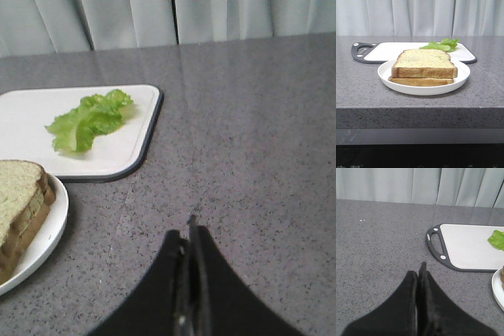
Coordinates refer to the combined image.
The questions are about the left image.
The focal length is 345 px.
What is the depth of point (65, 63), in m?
0.740
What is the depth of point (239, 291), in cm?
7.6
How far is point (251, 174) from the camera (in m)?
0.409
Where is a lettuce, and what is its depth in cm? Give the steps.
Location: (90, 122)
Endpoints: (53, 146), (127, 94)
Span in pixels = √((127 - 53)² + (146 - 94)²) = 90 px
True span ≈ 13.7 cm
Distance from the camera = focal length · true span / span in pixels = 345 · 13.7 / 90 = 52.5 cm
